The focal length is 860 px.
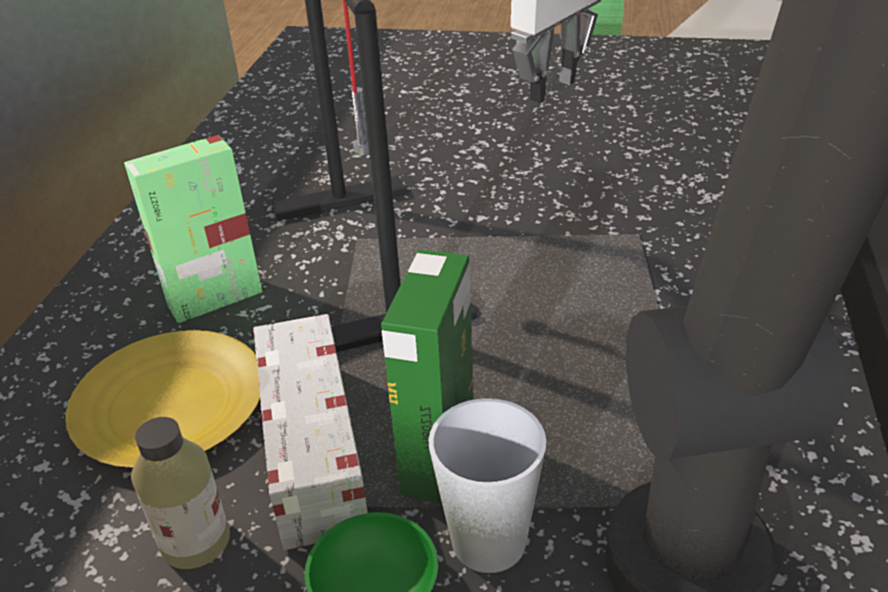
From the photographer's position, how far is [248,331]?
0.868 metres

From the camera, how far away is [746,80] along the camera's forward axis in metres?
1.286

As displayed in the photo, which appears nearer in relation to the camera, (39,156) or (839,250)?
(839,250)

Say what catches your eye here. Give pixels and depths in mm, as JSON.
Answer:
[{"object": "box", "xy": [427, 361], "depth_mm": 592}, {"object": "bottle", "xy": [178, 495], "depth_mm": 601}]

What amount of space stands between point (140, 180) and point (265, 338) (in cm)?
18.8

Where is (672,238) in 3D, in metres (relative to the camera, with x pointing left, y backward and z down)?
(-0.257, -0.967, -0.065)

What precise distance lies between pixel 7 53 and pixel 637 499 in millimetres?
869

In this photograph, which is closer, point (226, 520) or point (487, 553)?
point (487, 553)

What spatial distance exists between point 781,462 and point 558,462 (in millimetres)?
182

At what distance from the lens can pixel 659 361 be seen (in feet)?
1.591

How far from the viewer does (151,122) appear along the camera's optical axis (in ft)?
4.391

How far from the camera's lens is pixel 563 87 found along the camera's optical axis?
1292 millimetres

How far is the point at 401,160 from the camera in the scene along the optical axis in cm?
113.4

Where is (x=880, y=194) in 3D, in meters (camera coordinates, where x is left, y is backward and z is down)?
(-0.186, -0.367, -0.043)

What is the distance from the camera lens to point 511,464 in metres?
0.641

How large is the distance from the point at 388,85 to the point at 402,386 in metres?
0.811

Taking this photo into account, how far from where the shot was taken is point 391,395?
0.622 metres

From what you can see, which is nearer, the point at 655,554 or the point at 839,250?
the point at 839,250
